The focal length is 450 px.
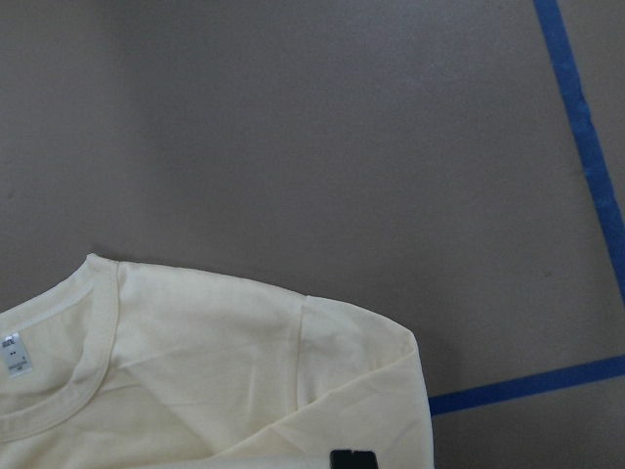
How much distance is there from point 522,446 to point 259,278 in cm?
16.2

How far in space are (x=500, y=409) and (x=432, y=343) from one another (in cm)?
4.7

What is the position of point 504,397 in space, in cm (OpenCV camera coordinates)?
(9.8, 8.4, 23.1)

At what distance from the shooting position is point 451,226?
0.233m

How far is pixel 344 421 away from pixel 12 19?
0.315m

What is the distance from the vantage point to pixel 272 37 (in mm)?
247

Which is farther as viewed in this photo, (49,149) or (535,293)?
(49,149)

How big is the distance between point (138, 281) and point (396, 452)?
0.172 metres

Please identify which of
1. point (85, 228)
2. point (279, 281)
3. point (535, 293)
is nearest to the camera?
point (535, 293)

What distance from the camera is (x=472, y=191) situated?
0.754 feet

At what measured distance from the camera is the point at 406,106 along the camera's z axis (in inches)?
9.23

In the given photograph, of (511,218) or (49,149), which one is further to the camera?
(49,149)

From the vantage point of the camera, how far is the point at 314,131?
24.4cm

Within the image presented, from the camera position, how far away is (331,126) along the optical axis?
0.795ft

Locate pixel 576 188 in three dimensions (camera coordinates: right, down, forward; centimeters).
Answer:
(12.8, -2.2, 22.0)

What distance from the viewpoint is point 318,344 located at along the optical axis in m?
0.240

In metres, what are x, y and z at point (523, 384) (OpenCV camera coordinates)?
(0.107, 0.077, 0.229)

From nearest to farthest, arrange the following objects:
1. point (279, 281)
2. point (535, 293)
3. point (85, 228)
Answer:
point (535, 293) < point (279, 281) < point (85, 228)

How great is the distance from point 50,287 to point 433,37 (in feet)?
0.882

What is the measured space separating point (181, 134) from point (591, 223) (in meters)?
0.221

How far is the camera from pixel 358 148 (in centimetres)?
24.0

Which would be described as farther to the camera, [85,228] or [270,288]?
[85,228]

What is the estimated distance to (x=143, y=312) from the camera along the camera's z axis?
26.4 cm
